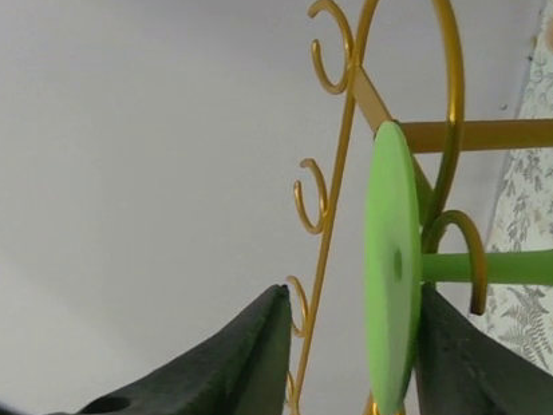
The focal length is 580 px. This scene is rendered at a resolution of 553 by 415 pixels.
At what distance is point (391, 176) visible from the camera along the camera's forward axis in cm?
14.7

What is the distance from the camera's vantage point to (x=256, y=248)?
26.11 inches

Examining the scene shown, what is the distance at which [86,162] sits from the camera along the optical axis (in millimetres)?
576

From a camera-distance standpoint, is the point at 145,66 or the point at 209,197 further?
the point at 209,197

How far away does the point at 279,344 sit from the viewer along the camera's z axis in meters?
0.125

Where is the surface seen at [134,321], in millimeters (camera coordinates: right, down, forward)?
(-157, 129, 674)

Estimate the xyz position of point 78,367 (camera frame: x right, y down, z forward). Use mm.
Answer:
(-224, 183, 689)

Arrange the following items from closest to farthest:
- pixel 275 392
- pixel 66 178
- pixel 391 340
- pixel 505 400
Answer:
pixel 505 400, pixel 275 392, pixel 391 340, pixel 66 178

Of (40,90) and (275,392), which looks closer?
(275,392)

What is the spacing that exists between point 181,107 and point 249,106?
0.065 m

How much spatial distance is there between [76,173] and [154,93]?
0.108 meters

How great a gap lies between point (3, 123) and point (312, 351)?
446mm

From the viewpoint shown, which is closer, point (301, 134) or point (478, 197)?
point (301, 134)

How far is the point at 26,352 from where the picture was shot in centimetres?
66.4

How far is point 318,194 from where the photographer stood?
643 millimetres

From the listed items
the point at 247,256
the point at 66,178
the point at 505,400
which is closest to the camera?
the point at 505,400

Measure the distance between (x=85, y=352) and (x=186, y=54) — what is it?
35.8 centimetres

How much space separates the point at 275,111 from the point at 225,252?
16.9cm

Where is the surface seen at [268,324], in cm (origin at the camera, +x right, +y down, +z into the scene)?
(-0.1, 2.3, 11.4)

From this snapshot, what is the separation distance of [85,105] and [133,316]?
247 mm

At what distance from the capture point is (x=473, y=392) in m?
0.078

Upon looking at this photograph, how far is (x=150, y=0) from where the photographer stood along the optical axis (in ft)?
1.699

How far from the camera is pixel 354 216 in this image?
67.0 centimetres
